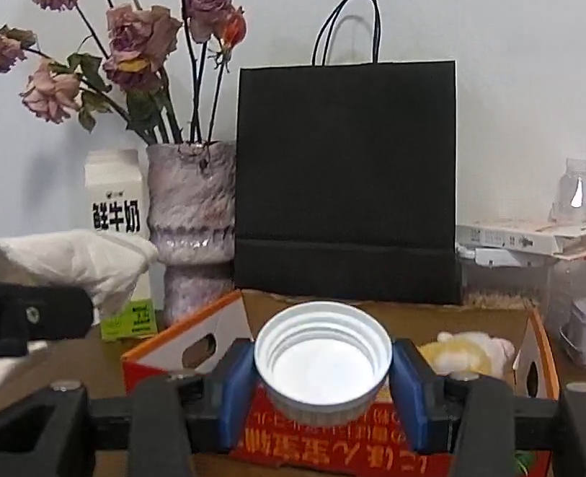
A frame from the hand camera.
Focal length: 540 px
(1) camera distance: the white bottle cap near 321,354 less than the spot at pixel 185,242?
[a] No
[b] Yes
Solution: b
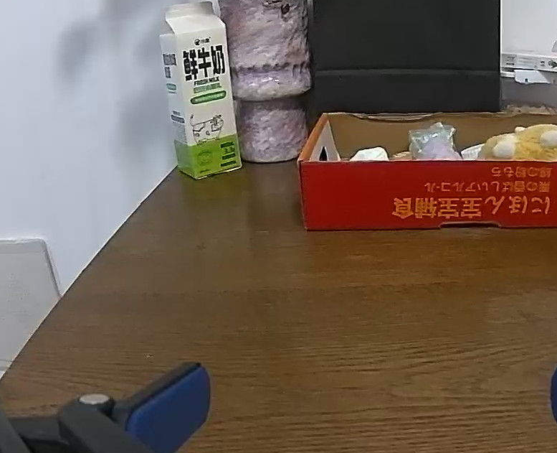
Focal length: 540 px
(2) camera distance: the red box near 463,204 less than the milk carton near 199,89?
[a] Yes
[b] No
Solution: a
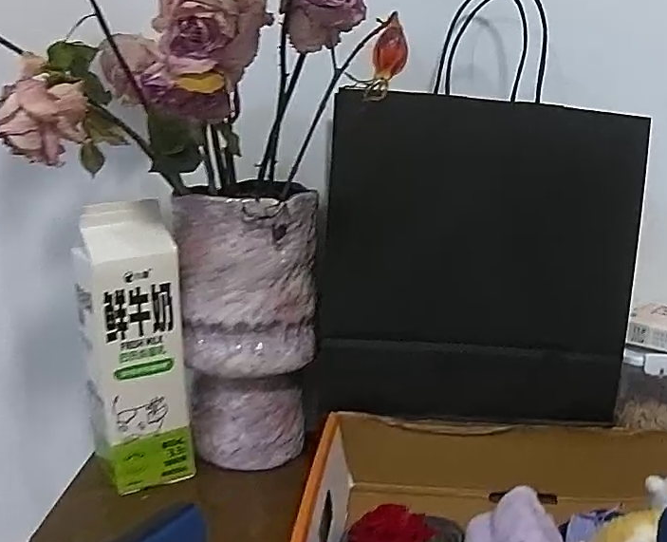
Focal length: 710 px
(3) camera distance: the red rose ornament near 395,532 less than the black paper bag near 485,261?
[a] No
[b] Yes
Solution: b
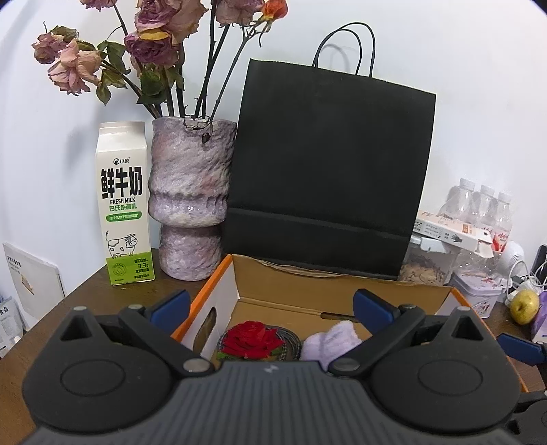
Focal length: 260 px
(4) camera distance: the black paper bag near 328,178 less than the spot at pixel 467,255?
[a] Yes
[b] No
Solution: a
